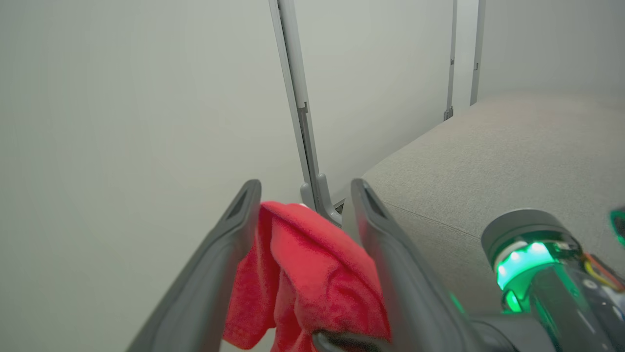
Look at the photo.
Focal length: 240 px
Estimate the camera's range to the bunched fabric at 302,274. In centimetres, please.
approx. 9.5 centimetres

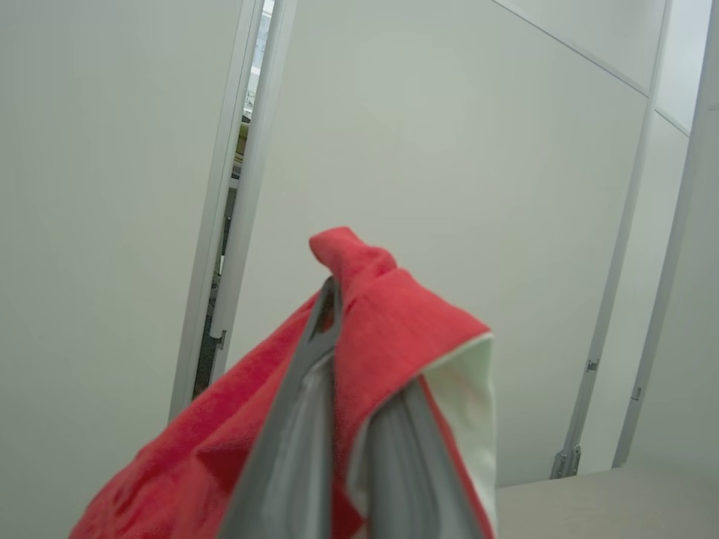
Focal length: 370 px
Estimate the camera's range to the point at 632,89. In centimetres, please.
approx. 92.0 centimetres

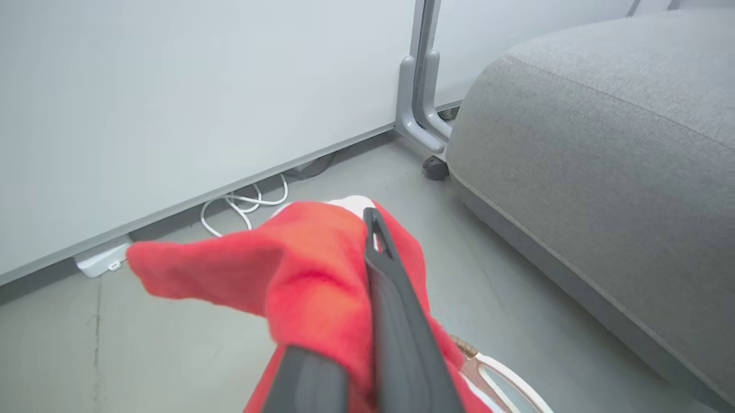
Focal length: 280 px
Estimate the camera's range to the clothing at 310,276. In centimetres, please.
approx. 6.8 centimetres

